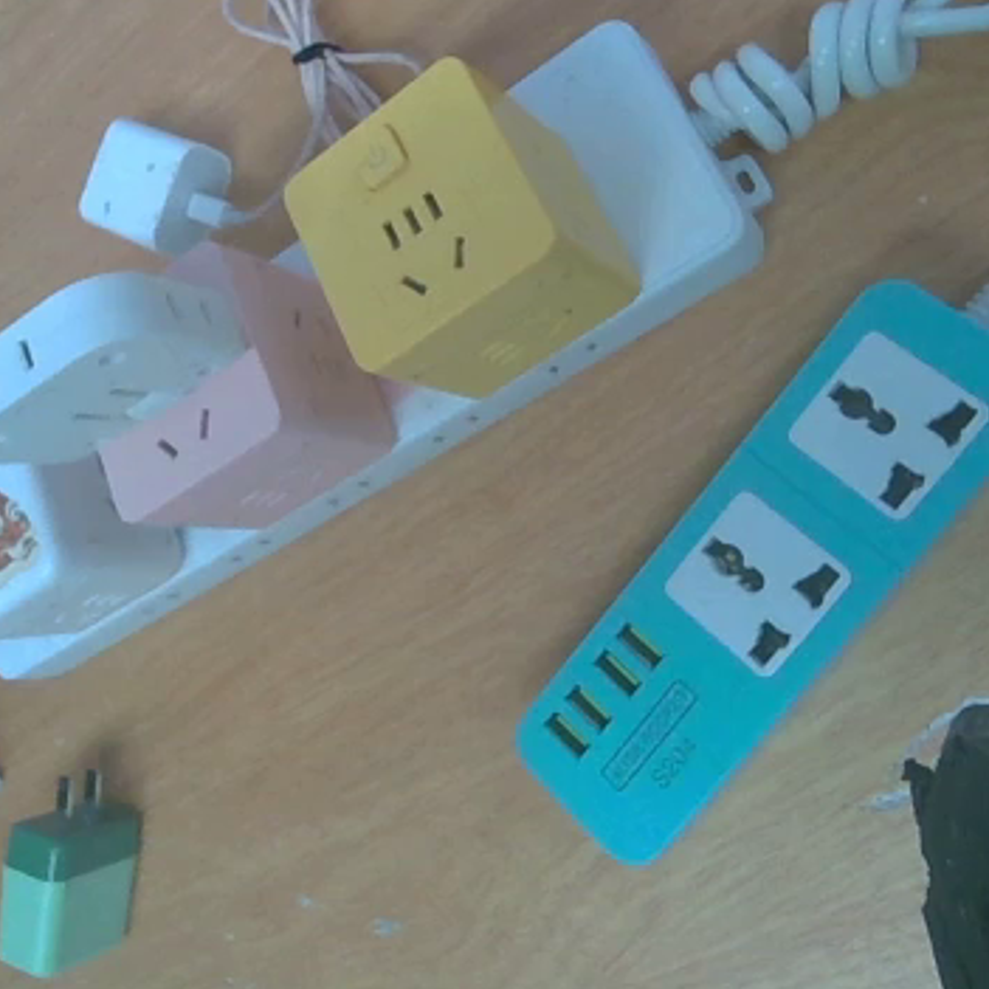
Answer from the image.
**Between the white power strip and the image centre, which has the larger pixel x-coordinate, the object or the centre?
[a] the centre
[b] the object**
b

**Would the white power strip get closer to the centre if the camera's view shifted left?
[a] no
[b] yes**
a

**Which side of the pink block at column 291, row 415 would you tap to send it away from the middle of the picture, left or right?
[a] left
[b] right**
b

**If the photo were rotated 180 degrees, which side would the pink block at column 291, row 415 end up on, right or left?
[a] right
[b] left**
a

